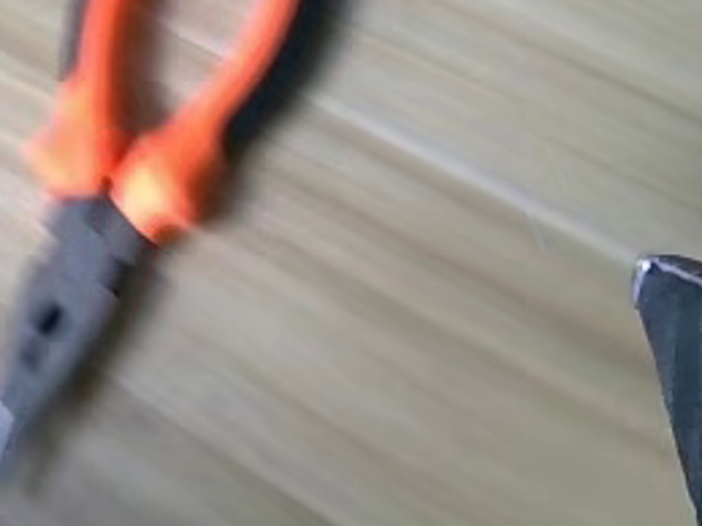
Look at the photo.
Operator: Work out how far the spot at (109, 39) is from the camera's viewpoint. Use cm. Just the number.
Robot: 24.4
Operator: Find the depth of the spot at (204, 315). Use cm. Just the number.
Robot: 23.4
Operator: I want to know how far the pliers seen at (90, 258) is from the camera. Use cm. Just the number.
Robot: 23.5
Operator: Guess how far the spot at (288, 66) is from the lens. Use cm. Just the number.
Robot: 24.3
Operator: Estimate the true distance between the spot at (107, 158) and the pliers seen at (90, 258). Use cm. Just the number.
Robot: 2.3
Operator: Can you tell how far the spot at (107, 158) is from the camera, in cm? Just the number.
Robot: 23.7
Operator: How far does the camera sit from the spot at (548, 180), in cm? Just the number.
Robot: 23.5
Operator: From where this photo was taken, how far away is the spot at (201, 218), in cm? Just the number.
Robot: 23.9
